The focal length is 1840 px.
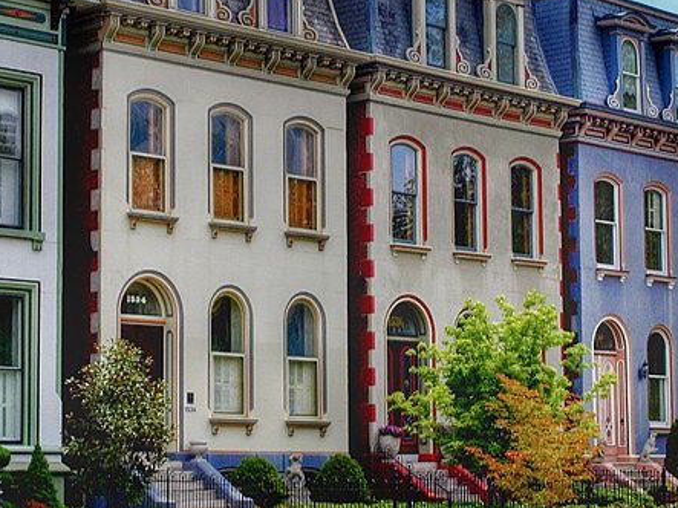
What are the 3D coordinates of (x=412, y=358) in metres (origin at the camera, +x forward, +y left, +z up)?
(40.20, -1.60, -2.29)

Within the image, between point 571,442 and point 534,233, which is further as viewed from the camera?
point 534,233

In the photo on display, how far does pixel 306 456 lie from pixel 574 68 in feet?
43.3

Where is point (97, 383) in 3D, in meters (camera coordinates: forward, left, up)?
(30.33, 3.97, -2.12)

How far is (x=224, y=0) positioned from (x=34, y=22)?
466 cm

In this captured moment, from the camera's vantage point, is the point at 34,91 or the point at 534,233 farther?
the point at 534,233

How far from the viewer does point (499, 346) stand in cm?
3518

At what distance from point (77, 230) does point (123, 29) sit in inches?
149

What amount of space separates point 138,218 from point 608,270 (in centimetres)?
1467

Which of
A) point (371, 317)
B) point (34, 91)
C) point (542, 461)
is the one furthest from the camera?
point (371, 317)

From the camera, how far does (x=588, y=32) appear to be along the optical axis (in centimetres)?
4554

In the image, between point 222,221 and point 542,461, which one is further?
point 222,221

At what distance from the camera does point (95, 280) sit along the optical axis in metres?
33.4

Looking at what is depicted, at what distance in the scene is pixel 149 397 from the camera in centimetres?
3042

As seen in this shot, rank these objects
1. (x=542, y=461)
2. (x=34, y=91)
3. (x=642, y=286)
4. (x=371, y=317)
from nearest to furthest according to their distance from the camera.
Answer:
(x=542, y=461), (x=34, y=91), (x=371, y=317), (x=642, y=286)

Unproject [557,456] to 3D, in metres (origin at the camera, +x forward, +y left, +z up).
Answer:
(27.71, -3.29, -3.05)

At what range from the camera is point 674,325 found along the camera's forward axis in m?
46.6

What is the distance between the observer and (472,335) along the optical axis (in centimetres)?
3528

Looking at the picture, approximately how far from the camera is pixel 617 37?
45.8 meters

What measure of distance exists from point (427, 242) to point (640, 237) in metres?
7.79

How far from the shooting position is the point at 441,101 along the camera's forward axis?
40589mm

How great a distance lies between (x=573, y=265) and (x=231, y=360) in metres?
11.0

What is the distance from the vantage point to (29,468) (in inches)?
1241
